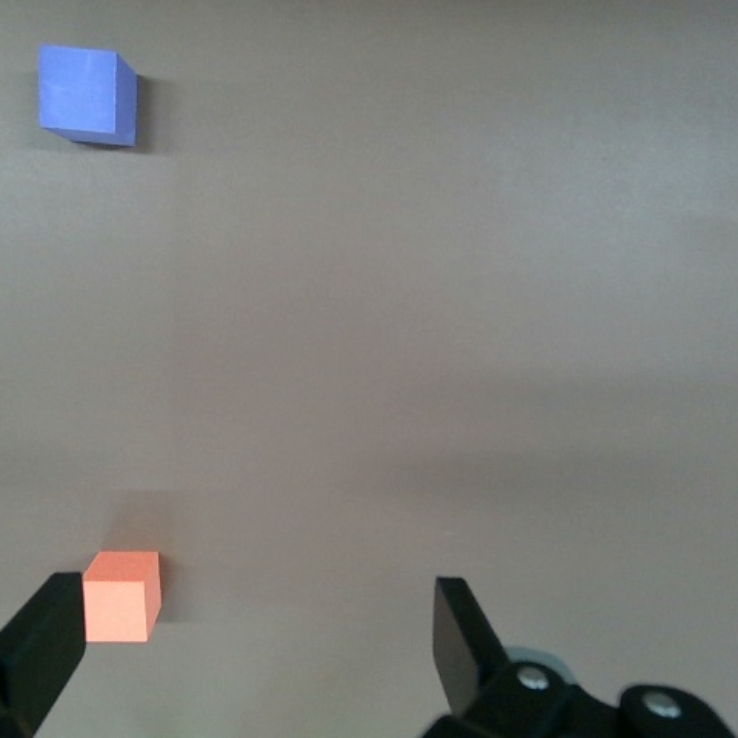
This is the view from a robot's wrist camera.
**In this photo, would you say the orange block seen at [120, 583] is down or up from the blue block seen at [86, 83]?
A) down B) up**
A)

**Is the blue block seen at [86, 83] to the right of the robot's fingers?
A) Yes B) No**
B)

**Does pushing the gripper 900 mm ahead make its fingertips undershoot the orange block seen at [120, 583]?
A) Yes B) No**
B)

**The orange block seen at [120, 583] right or left of gripper?
A) left B) right**
A)

